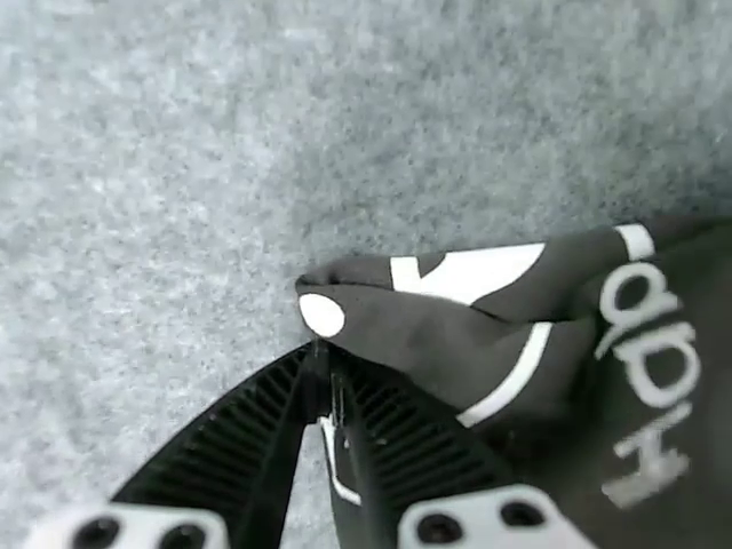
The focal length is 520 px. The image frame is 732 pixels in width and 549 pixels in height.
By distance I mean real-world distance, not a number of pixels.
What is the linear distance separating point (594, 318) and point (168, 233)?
90 mm

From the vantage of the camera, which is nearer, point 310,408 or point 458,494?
point 458,494

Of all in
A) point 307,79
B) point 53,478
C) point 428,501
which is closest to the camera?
point 428,501

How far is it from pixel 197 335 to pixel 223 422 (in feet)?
0.096

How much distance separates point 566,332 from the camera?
105 mm

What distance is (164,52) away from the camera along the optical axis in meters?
0.100

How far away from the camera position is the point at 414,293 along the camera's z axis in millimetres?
110

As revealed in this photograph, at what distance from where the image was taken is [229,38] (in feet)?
0.324

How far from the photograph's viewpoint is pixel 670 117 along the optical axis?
103mm

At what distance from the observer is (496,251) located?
4.30 inches

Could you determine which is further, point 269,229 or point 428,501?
point 269,229

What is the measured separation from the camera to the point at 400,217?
0.110m

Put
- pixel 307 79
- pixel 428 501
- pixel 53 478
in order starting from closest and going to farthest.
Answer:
pixel 428 501
pixel 307 79
pixel 53 478

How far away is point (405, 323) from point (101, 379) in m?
0.074

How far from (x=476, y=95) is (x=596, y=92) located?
0.023m

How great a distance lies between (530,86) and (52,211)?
101mm

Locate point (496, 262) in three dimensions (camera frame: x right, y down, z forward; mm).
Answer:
(30, -1, 108)

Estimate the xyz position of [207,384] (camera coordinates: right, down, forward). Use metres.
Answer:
(-0.034, 0.028, 0.125)

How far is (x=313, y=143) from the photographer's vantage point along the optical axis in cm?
10.5

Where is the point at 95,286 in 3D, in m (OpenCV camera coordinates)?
(-0.057, 0.004, 0.117)

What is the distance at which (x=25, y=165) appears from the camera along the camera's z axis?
10.7cm

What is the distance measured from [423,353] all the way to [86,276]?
76mm

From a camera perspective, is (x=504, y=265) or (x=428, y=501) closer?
(x=428, y=501)
